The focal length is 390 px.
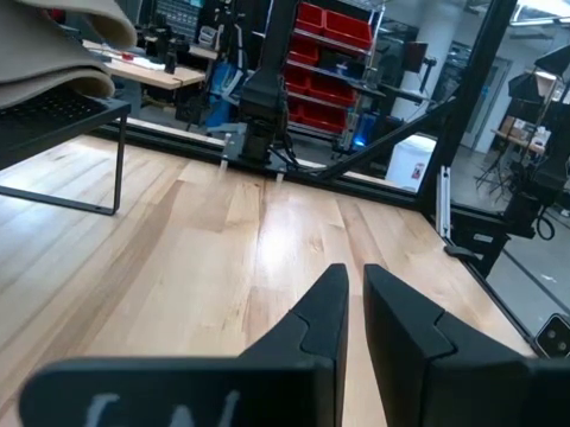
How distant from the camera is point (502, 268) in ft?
9.63

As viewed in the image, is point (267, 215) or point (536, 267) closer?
point (267, 215)

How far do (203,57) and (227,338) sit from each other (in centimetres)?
373.4

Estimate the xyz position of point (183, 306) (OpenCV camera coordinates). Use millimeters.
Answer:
(-93, 86, 363)

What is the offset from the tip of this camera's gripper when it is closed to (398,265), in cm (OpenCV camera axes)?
(14.4, 5.5, 43.6)

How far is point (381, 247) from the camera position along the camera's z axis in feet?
1.93

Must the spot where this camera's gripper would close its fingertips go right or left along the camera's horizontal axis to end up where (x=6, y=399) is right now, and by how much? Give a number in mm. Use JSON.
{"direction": "left", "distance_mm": 191}

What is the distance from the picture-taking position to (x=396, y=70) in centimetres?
429.0

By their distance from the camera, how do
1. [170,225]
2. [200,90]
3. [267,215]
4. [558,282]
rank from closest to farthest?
[170,225], [267,215], [200,90], [558,282]

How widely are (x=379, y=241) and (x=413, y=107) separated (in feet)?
13.31

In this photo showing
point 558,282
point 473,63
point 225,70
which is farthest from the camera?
point 225,70

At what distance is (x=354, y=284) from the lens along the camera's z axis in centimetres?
46.8

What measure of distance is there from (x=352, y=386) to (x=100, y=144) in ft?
1.95

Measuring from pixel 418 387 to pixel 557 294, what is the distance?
134.90 inches

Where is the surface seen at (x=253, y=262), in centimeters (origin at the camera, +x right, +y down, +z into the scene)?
(-3.6, 5.8, 46.1)

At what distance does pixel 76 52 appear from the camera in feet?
1.04

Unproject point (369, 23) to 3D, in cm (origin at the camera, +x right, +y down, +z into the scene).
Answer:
(94.0, -210.4, 417.3)

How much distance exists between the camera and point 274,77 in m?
0.69

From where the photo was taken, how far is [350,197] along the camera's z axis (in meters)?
0.77

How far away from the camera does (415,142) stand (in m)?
3.84

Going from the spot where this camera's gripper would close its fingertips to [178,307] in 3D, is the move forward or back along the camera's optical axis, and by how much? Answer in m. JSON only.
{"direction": "forward", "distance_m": 0.252}

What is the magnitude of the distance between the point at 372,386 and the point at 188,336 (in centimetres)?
16.2

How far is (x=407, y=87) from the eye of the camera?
4.29 m

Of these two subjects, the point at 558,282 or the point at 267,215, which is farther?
the point at 558,282

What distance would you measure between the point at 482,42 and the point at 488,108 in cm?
452.9

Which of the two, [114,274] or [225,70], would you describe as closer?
[114,274]

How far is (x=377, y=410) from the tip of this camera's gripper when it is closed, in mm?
242
